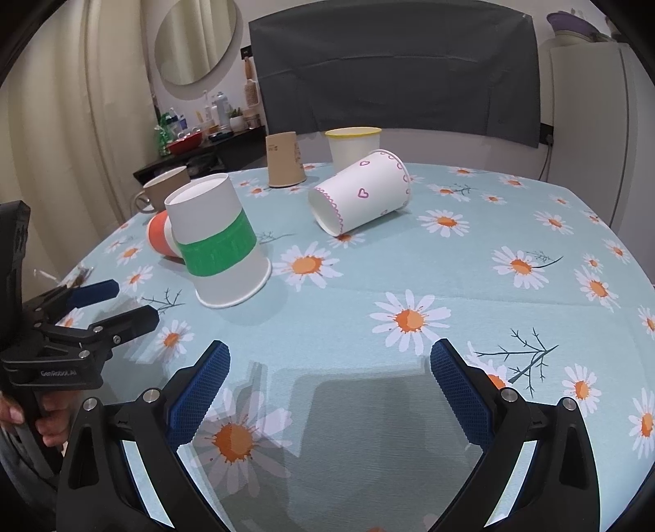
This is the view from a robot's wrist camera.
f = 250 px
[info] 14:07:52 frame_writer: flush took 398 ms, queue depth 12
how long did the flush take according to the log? the flush took 398 ms.
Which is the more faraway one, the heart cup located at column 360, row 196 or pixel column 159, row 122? pixel column 159, row 122
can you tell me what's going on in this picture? a gripper's jaws reach over a table with a light blue daisy tablecloth, where several cups are standing or lying, with another gripper at the left and a covered screen on the wall behind.
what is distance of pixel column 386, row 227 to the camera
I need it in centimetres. 25.8
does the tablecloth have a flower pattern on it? yes, it has daisies
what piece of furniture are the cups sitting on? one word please table
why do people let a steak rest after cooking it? resting helps the meat hold on to its juices when you cut it.
